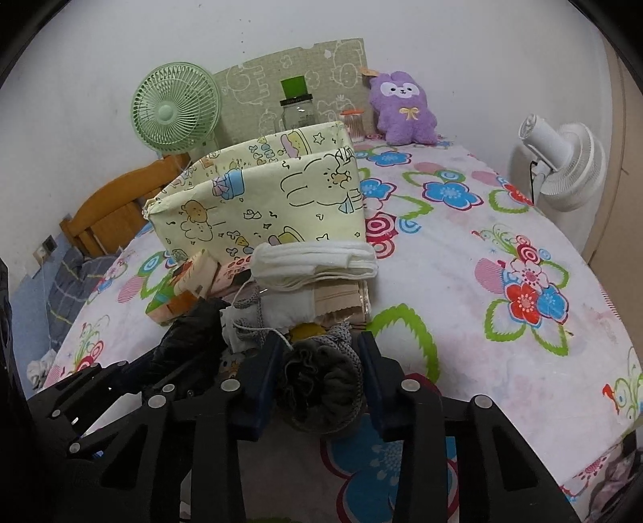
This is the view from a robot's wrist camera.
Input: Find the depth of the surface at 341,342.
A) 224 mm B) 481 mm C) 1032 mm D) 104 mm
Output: D
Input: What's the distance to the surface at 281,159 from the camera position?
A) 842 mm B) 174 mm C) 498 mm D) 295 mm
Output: D
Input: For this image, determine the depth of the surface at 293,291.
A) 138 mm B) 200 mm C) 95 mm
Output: A
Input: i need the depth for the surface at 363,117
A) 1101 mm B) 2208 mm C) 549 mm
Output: C
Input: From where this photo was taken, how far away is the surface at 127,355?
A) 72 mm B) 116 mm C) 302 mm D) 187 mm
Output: D
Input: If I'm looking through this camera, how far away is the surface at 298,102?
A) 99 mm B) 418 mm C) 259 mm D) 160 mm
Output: B
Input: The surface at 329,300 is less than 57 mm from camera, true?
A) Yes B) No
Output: B
